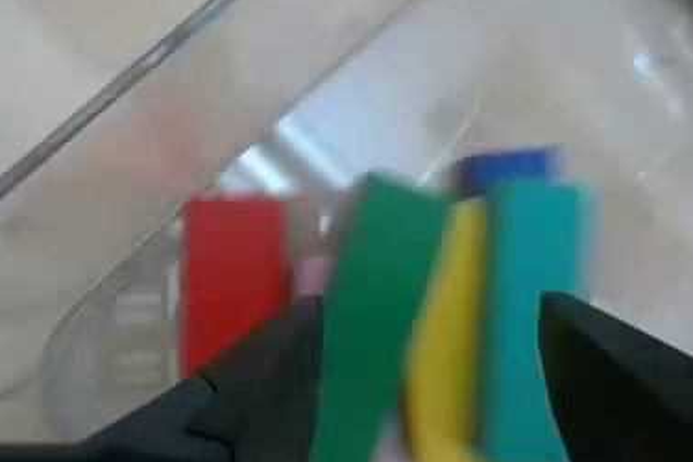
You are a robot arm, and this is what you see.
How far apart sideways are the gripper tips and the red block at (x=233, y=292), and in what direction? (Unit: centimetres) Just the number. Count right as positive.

-4

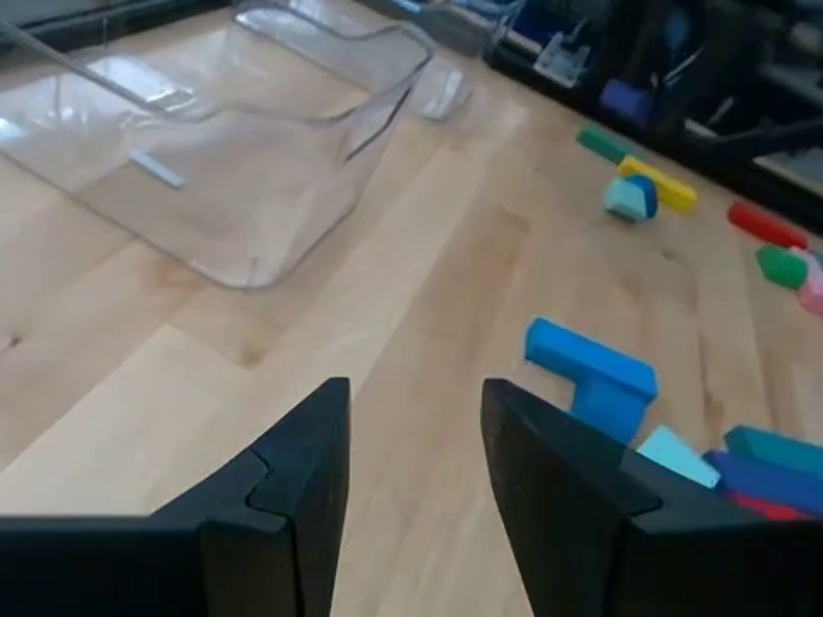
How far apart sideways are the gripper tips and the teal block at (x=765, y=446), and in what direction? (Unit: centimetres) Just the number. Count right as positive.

22

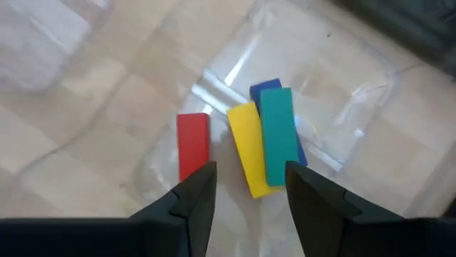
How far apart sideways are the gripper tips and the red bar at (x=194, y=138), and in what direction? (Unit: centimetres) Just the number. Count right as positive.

-4

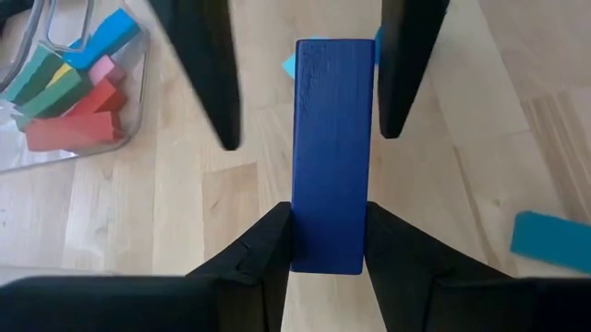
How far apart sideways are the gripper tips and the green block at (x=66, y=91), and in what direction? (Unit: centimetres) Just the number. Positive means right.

-23

